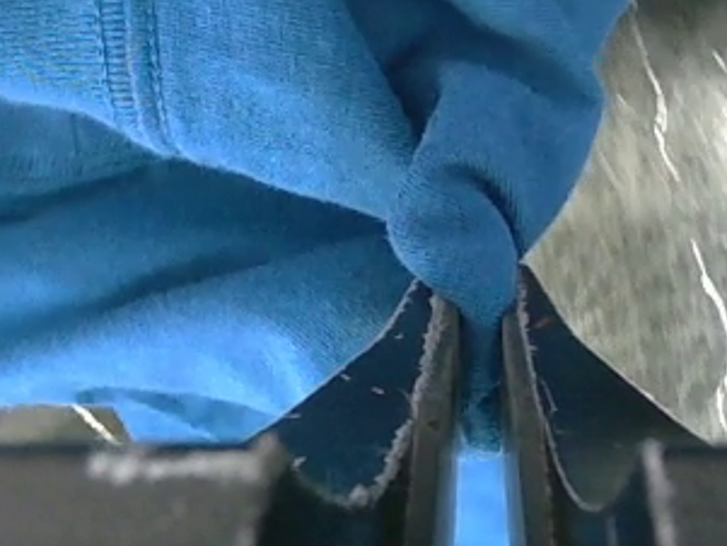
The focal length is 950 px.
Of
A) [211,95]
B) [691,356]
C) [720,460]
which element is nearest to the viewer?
[720,460]

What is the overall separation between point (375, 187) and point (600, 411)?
72mm

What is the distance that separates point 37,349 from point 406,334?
0.118 metres

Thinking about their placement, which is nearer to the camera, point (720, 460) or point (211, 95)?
point (720, 460)

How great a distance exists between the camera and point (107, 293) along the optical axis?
0.654 feet

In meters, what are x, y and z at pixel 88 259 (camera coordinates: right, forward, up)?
(-0.054, 0.196, 0.003)

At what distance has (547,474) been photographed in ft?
0.242

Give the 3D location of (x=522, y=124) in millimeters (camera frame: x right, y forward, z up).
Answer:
(26, 154, 25)

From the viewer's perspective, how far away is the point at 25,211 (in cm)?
20.1

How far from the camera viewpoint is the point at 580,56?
6.32 inches

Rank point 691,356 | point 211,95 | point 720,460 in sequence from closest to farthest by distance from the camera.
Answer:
point 720,460, point 211,95, point 691,356

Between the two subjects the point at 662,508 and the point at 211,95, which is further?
the point at 211,95

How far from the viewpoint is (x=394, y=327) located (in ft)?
0.385

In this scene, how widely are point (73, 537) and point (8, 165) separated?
17.5 cm

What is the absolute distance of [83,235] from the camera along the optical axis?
19.5 cm

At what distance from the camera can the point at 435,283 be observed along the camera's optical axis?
0.126m

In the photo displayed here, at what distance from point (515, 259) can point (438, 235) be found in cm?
1.2

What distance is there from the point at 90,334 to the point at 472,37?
0.327 ft

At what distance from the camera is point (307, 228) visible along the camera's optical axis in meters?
0.181

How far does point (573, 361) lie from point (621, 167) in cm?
11.2

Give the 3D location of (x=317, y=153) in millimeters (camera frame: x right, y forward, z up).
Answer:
(-7, 157, 20)

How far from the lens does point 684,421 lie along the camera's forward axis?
9.25 inches
